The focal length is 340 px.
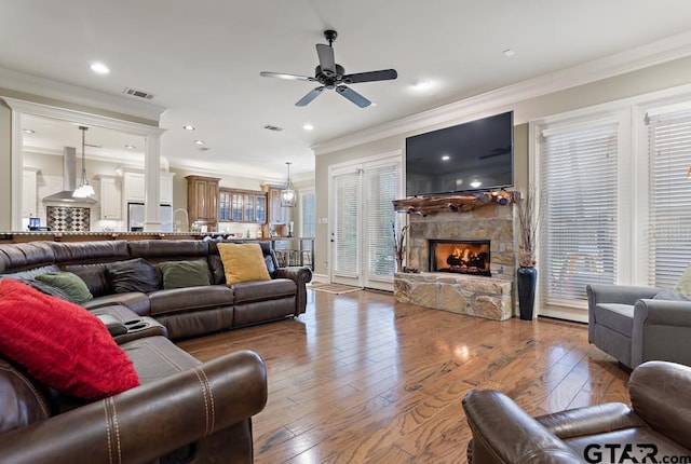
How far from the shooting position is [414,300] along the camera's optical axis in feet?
15.6

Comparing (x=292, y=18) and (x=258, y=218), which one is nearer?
(x=292, y=18)

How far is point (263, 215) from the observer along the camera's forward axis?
34.3 feet

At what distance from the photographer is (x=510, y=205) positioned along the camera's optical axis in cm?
417

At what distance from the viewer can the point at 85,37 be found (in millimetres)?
3227

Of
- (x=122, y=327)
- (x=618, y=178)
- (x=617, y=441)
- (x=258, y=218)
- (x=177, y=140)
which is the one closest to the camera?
(x=617, y=441)

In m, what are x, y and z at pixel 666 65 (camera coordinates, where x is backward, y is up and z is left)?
(-3.32, 1.63, -3.14)

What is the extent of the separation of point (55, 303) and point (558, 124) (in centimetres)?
472

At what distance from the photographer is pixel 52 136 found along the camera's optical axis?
6.36 m

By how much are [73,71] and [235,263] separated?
2942 millimetres

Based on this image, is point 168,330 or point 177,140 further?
point 177,140

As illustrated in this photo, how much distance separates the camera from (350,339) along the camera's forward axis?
10.5 feet

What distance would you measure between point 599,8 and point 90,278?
193 inches

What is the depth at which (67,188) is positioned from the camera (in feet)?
23.0

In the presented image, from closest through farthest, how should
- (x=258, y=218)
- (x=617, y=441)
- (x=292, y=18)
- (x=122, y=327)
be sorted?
1. (x=617, y=441)
2. (x=122, y=327)
3. (x=292, y=18)
4. (x=258, y=218)

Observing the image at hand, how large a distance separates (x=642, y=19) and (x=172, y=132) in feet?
22.0

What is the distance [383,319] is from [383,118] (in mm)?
3256

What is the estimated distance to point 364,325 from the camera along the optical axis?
145 inches

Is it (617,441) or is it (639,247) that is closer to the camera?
(617,441)

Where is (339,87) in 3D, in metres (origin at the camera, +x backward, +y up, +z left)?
(-3.35, 1.42, 0.06)

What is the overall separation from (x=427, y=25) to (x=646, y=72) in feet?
7.70

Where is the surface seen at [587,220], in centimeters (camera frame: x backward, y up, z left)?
(-377, 13, -269)

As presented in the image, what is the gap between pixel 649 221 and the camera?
3391mm
